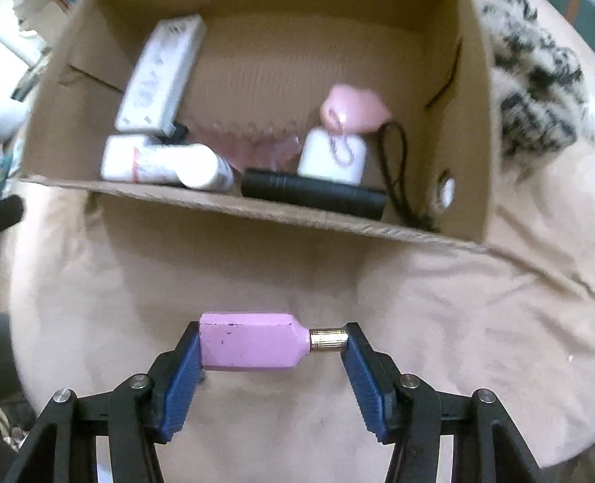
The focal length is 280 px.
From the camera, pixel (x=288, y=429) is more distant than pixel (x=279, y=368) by 0.049m.
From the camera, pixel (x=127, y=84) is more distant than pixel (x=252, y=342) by 0.088m.
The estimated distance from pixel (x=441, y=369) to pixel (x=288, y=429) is 0.111m.
